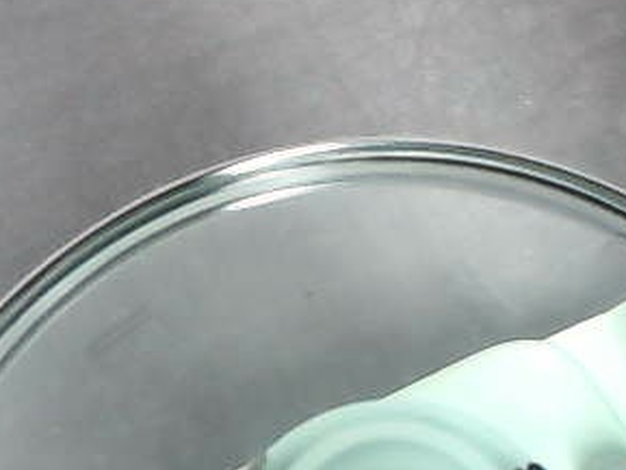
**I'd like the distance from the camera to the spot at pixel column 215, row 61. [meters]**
It's 0.530 meters away.

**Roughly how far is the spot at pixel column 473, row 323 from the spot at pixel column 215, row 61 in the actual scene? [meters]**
My estimate is 0.199 meters.

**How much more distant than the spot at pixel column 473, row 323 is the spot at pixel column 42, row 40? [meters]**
0.084 meters farther.

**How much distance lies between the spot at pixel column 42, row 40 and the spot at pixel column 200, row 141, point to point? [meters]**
The distance is about 0.106 meters.

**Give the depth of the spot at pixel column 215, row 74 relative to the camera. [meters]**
The depth is 0.527 meters.

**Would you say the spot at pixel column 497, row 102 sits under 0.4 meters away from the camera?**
no

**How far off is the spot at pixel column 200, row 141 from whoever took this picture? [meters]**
Roughly 0.507 meters.

